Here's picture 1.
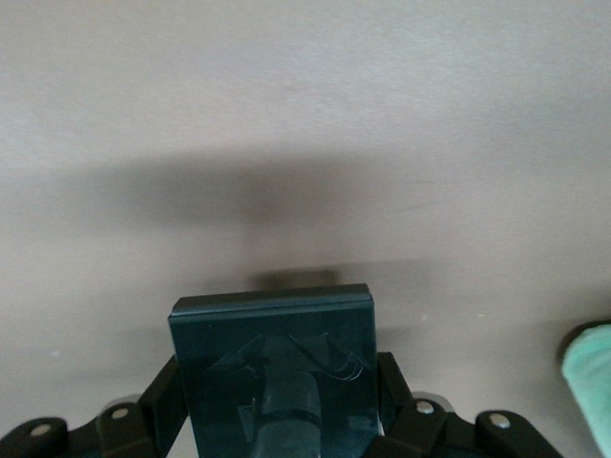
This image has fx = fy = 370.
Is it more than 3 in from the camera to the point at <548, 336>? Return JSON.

{"value": true}

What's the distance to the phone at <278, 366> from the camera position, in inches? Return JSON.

{"value_in": 5}

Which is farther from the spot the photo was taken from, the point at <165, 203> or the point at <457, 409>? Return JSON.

{"value": "point at <457, 409>"}

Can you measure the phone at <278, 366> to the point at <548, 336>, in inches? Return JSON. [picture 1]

{"value_in": 5}

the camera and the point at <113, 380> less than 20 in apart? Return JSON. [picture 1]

{"value": true}

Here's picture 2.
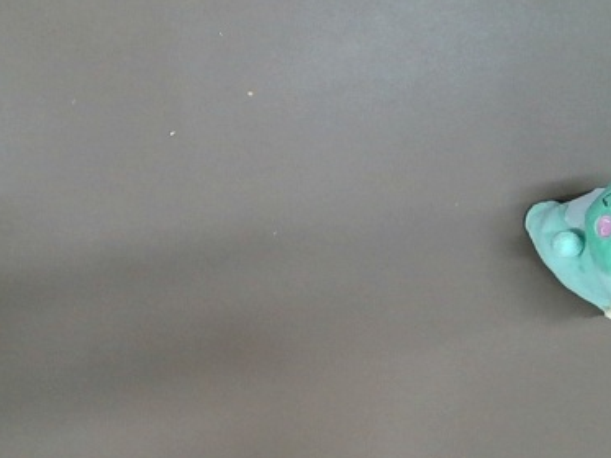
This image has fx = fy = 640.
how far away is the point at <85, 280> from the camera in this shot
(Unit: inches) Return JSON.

{"value_in": 25}

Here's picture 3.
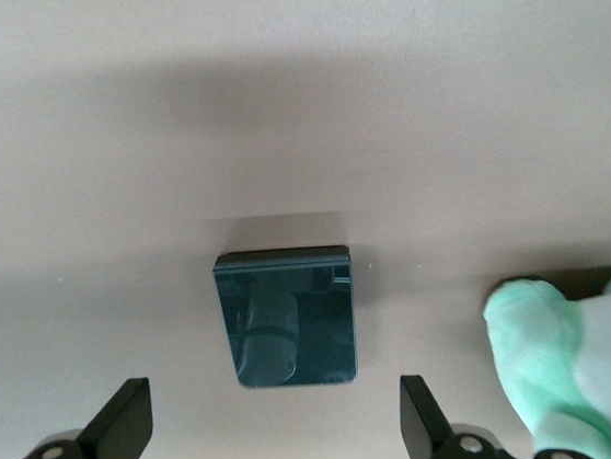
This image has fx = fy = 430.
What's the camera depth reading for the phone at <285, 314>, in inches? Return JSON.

{"value_in": 9}

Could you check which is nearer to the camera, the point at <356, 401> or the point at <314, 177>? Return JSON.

{"value": "point at <314, 177>"}

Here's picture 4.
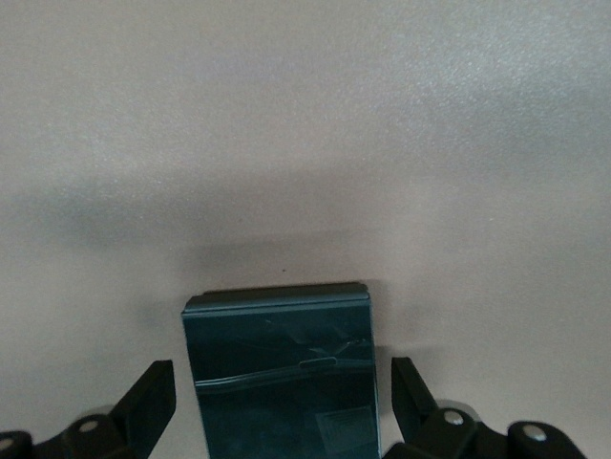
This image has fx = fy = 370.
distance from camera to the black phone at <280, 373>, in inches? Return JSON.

{"value_in": 5}

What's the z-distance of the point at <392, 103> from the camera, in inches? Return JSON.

{"value_in": 5}

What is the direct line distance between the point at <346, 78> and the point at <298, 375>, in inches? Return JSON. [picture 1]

{"value_in": 5}

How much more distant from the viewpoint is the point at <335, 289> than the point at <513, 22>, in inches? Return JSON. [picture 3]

{"value_in": 2}

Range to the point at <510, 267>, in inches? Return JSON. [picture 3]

{"value_in": 9}

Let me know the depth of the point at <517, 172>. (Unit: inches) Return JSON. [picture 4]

{"value_in": 5}

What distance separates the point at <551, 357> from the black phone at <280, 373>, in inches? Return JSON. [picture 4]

{"value_in": 4}

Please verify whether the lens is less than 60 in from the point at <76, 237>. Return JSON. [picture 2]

{"value": true}

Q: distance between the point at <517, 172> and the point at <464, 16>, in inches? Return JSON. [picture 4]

{"value_in": 2}

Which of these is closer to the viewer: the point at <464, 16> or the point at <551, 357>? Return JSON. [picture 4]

{"value": "point at <464, 16>"}

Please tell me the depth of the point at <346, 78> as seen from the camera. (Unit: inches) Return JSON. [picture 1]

{"value_in": 6}

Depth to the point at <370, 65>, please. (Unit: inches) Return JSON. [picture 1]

{"value_in": 6}

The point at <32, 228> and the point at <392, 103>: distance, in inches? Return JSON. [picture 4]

{"value_in": 6}

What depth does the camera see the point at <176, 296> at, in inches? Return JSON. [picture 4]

{"value_in": 6}

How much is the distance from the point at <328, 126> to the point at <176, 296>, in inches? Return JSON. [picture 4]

{"value_in": 4}

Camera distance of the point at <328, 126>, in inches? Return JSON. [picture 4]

{"value_in": 5}

